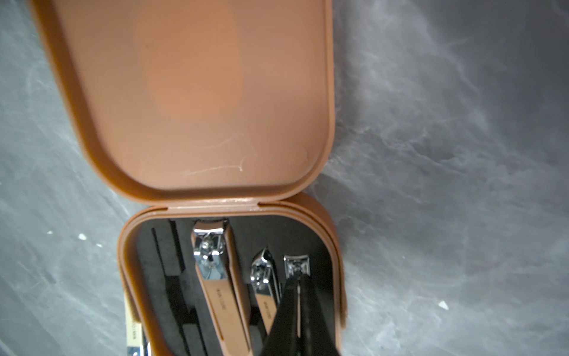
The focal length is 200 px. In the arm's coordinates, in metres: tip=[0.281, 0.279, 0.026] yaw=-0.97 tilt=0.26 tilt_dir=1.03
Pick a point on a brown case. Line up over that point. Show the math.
Brown case: pixel (196, 87)
Where the gripper would land: (290, 286)
Gap right in the image ≈ -0.038 m
Gap up in the image ≈ 0.084 m
Image right, in the arm's axes = (cos(yaw), sin(yaw)) = (cos(-0.97), sin(-0.97)) = (0.565, -0.825)
Image up, in the arm's axes = (-sin(yaw), cos(yaw)) = (0.825, 0.565)
Move = gap right × image right + gap up × image up = -0.038 × (0.565, -0.825) + 0.084 × (0.825, 0.565) = (0.048, 0.079) m
New position = tip + move = (0.281, 0.279) + (0.048, 0.079) = (0.329, 0.358) m
Distance to move = √(0.048² + 0.079²) = 0.092 m
Lined up before moving (within 0.02 m)? 0.092 ≥ 0.02, so no
